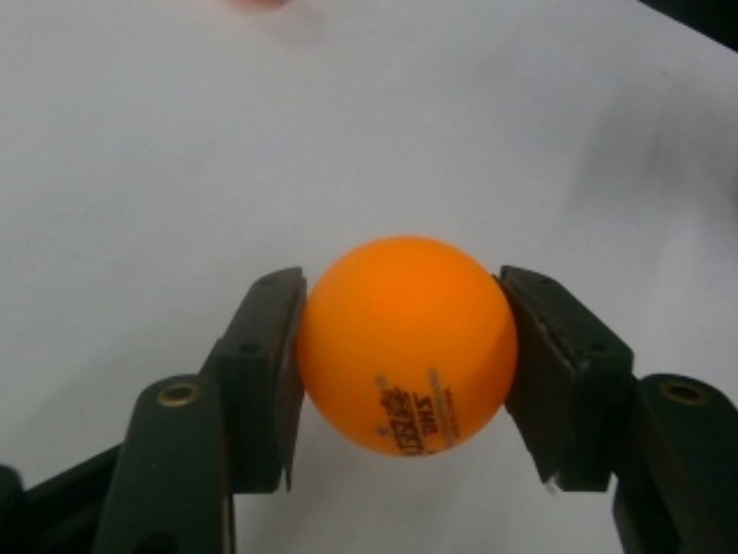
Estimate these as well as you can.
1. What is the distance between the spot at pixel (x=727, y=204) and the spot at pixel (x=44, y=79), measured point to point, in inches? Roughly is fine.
13 in.
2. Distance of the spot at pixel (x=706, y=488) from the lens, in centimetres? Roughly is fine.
5 cm.
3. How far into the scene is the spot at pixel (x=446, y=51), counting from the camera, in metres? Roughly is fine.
0.27 m.
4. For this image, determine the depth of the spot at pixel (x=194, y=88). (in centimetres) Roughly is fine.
20 cm.
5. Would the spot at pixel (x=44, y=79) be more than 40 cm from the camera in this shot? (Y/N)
N.
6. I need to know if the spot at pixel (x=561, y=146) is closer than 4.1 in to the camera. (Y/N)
N.
